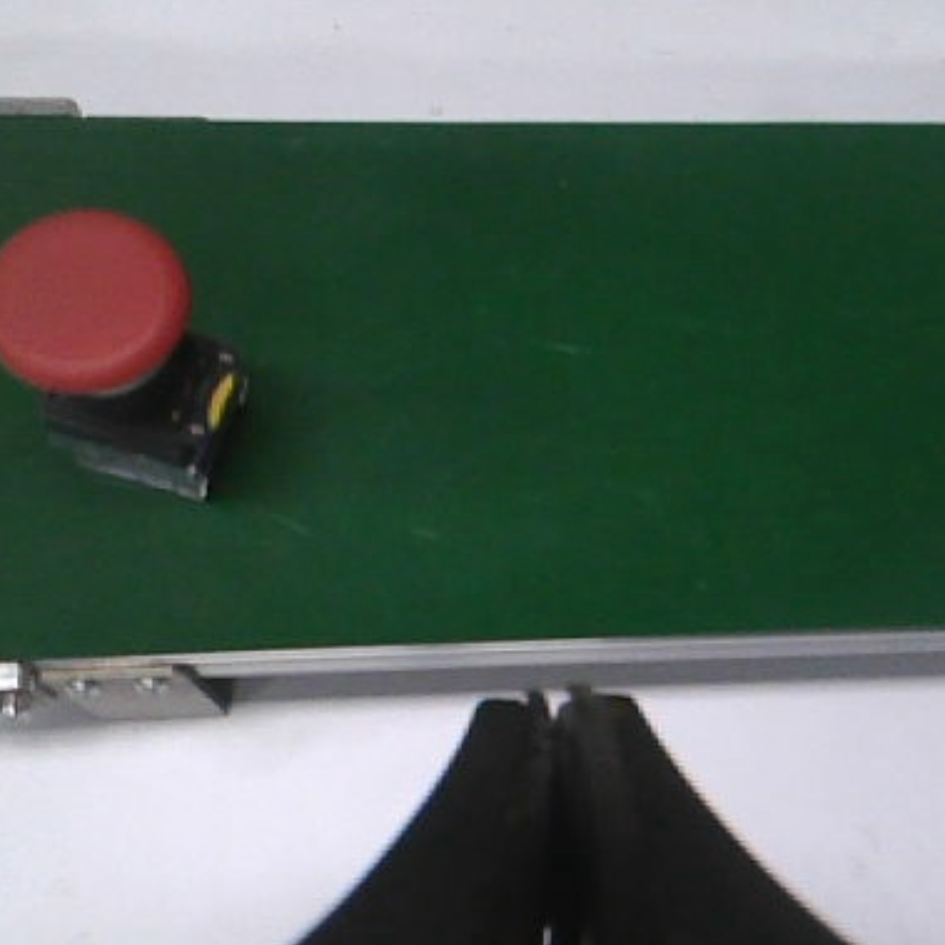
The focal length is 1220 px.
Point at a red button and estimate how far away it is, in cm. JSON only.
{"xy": [88, 290], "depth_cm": 23.9}
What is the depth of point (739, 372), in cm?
32.2
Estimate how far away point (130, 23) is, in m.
0.413
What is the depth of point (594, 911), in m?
0.089
